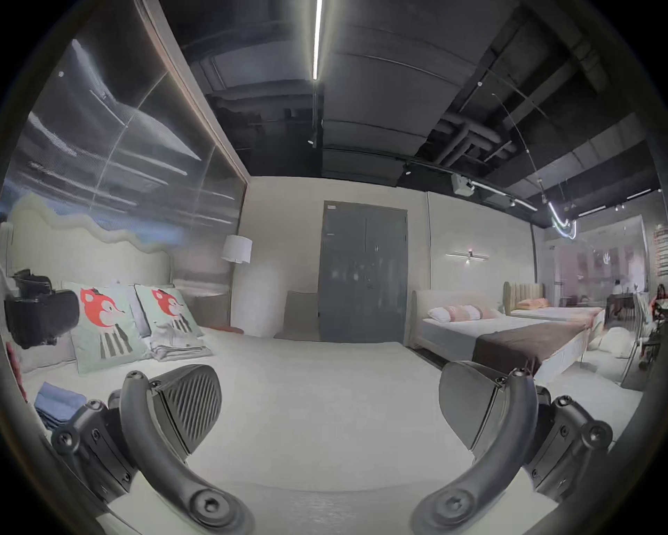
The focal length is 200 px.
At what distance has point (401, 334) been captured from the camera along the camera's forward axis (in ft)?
9.884

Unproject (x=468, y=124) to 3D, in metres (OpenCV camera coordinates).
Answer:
(2.123, -2.286, 2.092)

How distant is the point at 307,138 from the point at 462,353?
414.9cm

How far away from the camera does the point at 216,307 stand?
2328 millimetres

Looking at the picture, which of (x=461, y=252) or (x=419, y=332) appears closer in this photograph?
(x=419, y=332)

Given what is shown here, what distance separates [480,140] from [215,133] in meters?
4.105

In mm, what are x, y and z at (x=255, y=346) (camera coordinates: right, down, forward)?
(-499, 489, 1129)

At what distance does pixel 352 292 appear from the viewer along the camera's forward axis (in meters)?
3.021

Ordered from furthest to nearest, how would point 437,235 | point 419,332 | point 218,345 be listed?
point 437,235 → point 419,332 → point 218,345

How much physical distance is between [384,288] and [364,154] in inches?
80.29

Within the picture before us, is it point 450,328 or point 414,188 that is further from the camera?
point 414,188

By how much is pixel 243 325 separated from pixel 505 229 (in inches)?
222.66

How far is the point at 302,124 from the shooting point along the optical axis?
293.5 centimetres

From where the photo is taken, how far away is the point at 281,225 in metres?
3.040

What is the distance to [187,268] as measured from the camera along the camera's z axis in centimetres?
169.4

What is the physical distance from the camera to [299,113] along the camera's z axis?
278.8 centimetres

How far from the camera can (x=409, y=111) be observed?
5.224 ft

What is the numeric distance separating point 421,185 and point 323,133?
7.074ft

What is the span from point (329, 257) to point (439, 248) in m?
1.964

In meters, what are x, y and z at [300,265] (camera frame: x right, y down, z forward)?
(-0.519, -0.047, 2.990)

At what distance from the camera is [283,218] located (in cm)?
305.4

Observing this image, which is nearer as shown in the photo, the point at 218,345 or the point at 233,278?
the point at 218,345

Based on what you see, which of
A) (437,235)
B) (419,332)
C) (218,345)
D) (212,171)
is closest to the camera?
(218,345)
